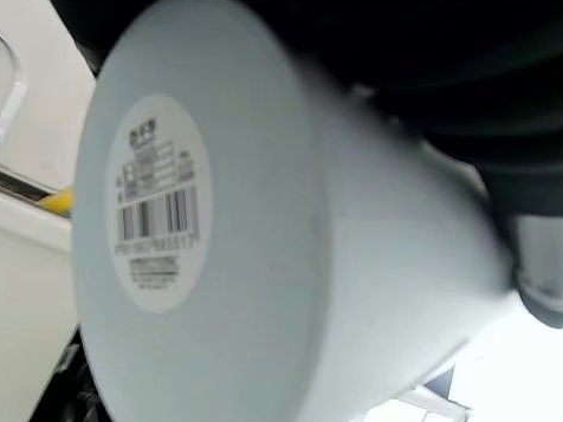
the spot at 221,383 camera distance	2.4 in
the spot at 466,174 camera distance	3.1 in
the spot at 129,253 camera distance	2.9 in
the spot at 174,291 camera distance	2.7 in
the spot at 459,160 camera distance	2.7 in
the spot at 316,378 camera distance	2.1 in
